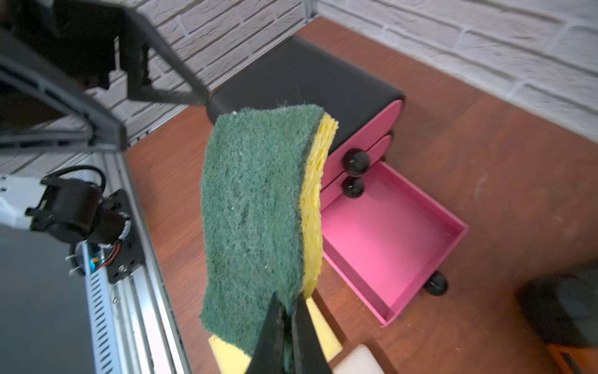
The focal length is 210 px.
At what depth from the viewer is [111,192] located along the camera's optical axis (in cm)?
49.7

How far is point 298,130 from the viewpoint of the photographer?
0.097 metres

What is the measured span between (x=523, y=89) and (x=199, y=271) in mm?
660

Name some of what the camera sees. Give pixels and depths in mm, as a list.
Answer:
- open pink drawer [388, 233]: 338 mm
- green-and-yellow sponge [255, 220]: 100 mm

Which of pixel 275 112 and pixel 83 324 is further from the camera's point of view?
pixel 83 324

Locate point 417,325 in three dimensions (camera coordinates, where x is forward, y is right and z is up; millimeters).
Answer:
(280, 173, -177)

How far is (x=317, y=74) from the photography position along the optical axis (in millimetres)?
260

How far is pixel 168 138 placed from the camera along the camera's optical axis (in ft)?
1.785

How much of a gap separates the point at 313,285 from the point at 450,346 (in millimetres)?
301

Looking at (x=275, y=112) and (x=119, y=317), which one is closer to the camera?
(x=275, y=112)

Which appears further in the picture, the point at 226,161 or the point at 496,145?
the point at 496,145

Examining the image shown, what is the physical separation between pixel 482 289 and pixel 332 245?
0.205 metres

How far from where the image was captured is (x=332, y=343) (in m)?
0.278

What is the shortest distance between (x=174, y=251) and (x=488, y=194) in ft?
1.808

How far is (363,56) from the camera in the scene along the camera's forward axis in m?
0.542

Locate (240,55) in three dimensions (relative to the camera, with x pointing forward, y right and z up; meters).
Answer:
(0.672, -0.152, 0.384)

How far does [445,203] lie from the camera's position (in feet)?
1.121

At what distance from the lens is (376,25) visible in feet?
1.766
